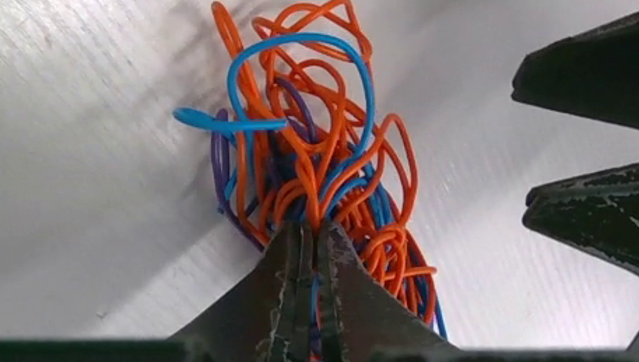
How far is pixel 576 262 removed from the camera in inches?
11.35

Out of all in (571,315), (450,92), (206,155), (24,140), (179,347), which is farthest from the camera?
(571,315)

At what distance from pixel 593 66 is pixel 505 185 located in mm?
78

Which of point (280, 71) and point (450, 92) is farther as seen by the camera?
point (450, 92)

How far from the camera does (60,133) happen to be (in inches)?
5.49

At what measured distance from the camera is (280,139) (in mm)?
158

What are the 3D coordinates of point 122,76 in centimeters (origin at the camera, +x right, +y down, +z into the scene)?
(-4.8, -2.5, 14.4)

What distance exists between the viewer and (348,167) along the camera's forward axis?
0.156m

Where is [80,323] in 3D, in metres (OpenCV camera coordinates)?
(-0.061, 0.036, 0.153)

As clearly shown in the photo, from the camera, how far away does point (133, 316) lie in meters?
0.161

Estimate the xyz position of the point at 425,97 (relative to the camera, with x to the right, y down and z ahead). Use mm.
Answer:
(35, -29, 205)

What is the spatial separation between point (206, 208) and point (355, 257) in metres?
0.064

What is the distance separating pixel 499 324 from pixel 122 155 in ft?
0.598

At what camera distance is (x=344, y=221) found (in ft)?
0.537

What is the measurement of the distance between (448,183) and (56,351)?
0.648 ft

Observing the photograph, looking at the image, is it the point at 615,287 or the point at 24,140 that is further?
the point at 615,287

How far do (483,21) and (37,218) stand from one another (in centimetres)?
15.7

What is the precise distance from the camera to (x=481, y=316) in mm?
254

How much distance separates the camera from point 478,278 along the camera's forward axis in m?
0.246

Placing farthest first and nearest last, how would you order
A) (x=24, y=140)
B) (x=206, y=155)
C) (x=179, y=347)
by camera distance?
(x=206, y=155)
(x=24, y=140)
(x=179, y=347)

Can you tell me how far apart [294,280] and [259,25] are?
0.081 m

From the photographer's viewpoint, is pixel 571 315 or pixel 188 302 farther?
pixel 571 315

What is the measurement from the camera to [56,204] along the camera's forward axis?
0.143 m
